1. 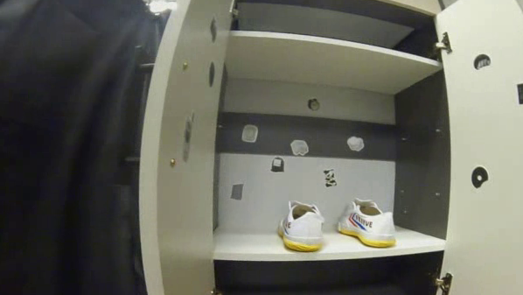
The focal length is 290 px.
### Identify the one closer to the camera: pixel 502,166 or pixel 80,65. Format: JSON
{"estimate": "pixel 502,166"}

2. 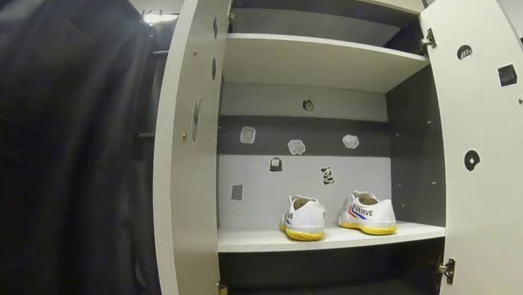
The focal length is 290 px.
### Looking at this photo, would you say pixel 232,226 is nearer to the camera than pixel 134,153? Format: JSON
{"estimate": true}

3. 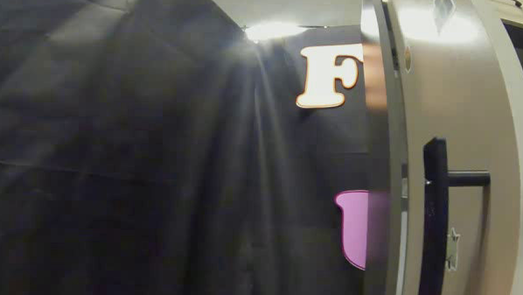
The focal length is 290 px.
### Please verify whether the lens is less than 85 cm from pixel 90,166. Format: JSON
{"estimate": true}

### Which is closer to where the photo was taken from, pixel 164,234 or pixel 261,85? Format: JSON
{"estimate": "pixel 164,234"}

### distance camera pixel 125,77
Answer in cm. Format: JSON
{"estimate_cm": 51.8}

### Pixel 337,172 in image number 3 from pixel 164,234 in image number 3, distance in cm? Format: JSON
{"estimate_cm": 57.5}

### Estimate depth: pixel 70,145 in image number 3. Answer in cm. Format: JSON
{"estimate_cm": 39.1}

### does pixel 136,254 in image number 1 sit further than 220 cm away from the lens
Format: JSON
{"estimate": false}

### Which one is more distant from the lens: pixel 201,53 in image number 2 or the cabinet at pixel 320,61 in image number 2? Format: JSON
{"estimate": "cabinet at pixel 320,61 in image number 2"}

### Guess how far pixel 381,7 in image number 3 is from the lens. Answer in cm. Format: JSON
{"estimate_cm": 36.9}

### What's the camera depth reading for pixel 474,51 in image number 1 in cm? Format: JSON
{"estimate_cm": 37.6}

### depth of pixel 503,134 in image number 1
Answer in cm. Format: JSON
{"estimate_cm": 30.9}

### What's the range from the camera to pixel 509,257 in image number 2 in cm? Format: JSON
{"estimate_cm": 25.8}

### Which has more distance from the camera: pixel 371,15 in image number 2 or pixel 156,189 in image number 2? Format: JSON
{"estimate": "pixel 371,15 in image number 2"}

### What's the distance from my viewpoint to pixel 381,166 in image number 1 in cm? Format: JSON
{"estimate_cm": 71.5}

